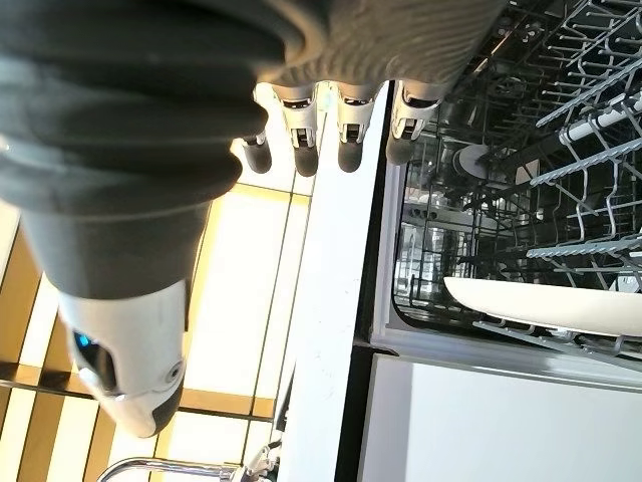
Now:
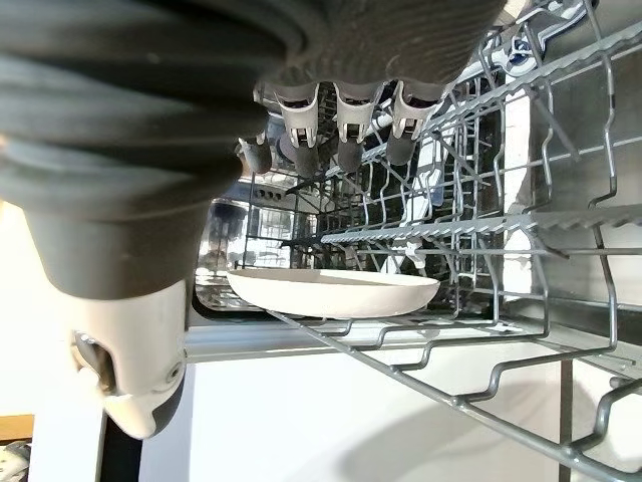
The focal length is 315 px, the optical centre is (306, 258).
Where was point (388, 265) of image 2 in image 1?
[620, 283]
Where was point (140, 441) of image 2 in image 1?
[365, 427]
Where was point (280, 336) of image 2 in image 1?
[482, 354]
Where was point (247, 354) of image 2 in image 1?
[458, 365]
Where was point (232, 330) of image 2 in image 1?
[434, 340]
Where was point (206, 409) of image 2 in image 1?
[422, 411]
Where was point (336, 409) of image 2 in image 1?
[557, 445]
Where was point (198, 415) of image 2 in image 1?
[415, 415]
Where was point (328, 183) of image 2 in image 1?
[520, 195]
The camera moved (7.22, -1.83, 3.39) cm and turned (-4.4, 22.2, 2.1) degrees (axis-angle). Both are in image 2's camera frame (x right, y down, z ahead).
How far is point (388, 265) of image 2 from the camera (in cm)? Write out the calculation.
Same point in image 1: (620, 283)
Lens distortion: small
With the camera's turn undone = (620, 283) rotated by (4.4, -22.2, -2.1) degrees = (438, 249)
Disparity in x = 438 − 388 = 50 px
Pixels from centre = 438 − 306 = 132 px
Depth = (focal length × move right − pixels from centre × move ahead) ÷ disparity = (315 × 7.22 − 132 × 3.39) ÷ 50 = (2274.3 − 447.48) ÷ 50 = 1826.82 ÷ 50 = 36.5 cm
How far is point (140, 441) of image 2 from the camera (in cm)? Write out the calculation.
Same point in image 1: (365, 427)
Lens distortion: small
With the camera's turn undone = (365, 427) rotated by (4.4, -22.2, -2.1) degrees = (247, 397)
Disparity in x = 247 − 140 = 107 px
Pixels from centre = 247 − 306 = -59 px
Depth = (focal length × move right − pixels from centre × move ahead) ÷ disparity = (315 × 7.22 − (-59) × 3.39) ÷ 107 = (2274.3 − (-200.01)) ÷ 107 = 2474.31 ÷ 107 = 23.1 cm
